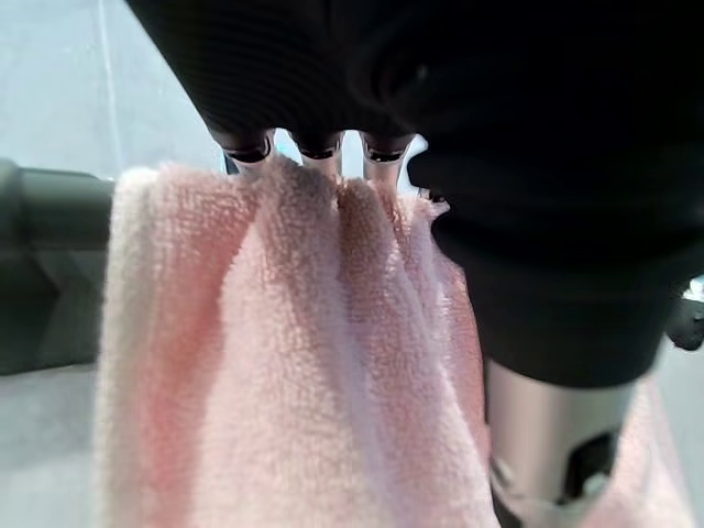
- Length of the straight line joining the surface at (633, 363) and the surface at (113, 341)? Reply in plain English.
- I'd say 14.5cm.
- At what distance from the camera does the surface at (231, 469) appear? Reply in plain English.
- Roughly 11.9cm.
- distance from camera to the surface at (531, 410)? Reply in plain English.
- 7.8cm or so.
